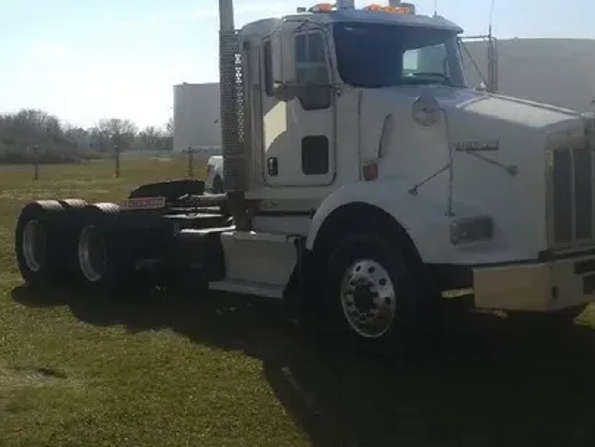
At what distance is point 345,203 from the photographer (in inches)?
313

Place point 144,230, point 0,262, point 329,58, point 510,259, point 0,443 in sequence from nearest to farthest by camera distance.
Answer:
1. point 0,443
2. point 510,259
3. point 329,58
4. point 144,230
5. point 0,262

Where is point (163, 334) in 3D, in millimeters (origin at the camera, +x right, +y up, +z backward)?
(-1194, -990, -8907)

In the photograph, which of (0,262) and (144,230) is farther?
(0,262)

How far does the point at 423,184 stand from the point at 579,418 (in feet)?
7.93

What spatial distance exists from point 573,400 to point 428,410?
1.00 meters

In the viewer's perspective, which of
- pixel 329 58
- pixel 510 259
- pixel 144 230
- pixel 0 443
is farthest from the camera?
pixel 144 230

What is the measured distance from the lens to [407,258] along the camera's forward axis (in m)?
7.58

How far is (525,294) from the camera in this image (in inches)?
274

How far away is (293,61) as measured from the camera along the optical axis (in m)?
8.45

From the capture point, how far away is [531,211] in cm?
728

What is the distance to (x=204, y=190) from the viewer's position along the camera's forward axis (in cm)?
1283

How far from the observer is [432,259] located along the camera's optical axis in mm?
7262

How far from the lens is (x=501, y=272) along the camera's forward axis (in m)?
6.98

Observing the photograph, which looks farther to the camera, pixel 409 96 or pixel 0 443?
pixel 409 96

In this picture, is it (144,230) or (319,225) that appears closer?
(319,225)

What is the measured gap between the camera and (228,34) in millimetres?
9672

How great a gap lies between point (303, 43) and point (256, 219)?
1.87m

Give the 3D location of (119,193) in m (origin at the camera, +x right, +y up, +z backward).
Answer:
(-4.74, 0.81, -26.46)

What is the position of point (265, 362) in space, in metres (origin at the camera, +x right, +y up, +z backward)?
(-0.25, -1.09, -7.81)

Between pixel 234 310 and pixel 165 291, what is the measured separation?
1.63m

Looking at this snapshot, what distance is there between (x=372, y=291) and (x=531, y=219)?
133 cm

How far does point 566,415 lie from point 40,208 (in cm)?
753
